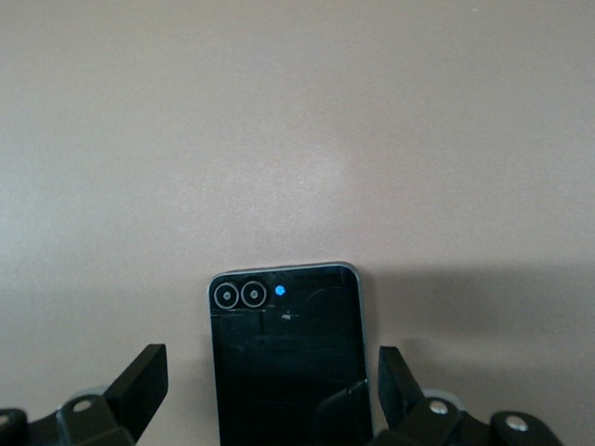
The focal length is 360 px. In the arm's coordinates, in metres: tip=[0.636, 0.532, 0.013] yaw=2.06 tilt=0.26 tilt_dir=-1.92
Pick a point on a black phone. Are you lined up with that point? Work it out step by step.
Black phone: at (288, 325)
Where the gripper would land: (281, 349)
Error right in the picture ≈ 0.004 m
Error up in the picture ≈ 0.012 m
Picture right, in the arm's axes = (cos(yaw), sin(yaw)) = (cos(2.06), sin(2.06)) = (-0.470, 0.883)
Picture up, in the arm's axes = (-sin(yaw), cos(yaw)) = (-0.883, -0.470)
Move = error right × picture right + error up × picture up = 0.004 × (-0.470, 0.883) + 0.012 × (-0.883, -0.470) = (-0.012, -0.002) m
Goal = tip + move = (0.636, 0.532) + (-0.012, -0.002) = (0.624, 0.530) m
Distance to move = √((-0.012)² + (-0.002)²) = 0.012 m
Lined up (within 0.02 m)? 0.012 < 0.02, so yes
